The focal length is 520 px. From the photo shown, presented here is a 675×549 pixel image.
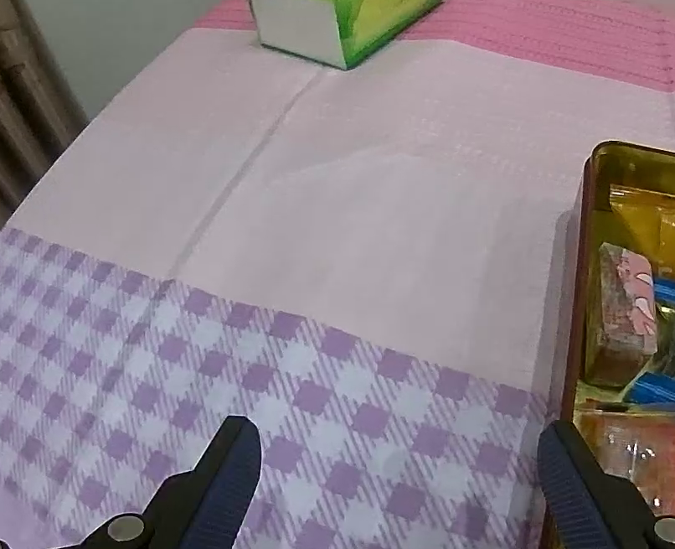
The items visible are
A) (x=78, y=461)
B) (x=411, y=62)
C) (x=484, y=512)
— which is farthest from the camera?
(x=411, y=62)

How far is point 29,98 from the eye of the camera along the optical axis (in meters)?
0.792

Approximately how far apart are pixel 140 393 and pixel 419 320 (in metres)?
0.134

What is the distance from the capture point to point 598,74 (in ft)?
1.022

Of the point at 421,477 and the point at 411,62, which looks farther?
the point at 411,62

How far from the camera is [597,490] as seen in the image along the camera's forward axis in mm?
77

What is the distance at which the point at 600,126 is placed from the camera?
0.279m

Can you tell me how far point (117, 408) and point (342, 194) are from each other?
15.8cm

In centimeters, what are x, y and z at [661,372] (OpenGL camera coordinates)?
(13.1, -4.0, -17.8)

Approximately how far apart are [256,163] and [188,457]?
173mm

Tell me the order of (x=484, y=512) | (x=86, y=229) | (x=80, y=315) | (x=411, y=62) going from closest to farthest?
(x=484, y=512) → (x=80, y=315) → (x=86, y=229) → (x=411, y=62)

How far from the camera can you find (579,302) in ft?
0.538

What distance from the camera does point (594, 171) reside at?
0.649ft

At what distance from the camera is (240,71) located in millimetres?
370

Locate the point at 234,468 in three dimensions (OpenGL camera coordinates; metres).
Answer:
(-0.021, -0.038, -0.097)

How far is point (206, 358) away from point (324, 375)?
0.187ft

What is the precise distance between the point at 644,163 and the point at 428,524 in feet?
0.600

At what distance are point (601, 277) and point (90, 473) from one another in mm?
238

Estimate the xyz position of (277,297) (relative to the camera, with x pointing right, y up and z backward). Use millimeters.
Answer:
(-28, -11, -243)

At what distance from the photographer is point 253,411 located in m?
0.210

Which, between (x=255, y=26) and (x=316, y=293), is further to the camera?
(x=255, y=26)

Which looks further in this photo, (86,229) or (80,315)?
(86,229)

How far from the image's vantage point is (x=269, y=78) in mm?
357
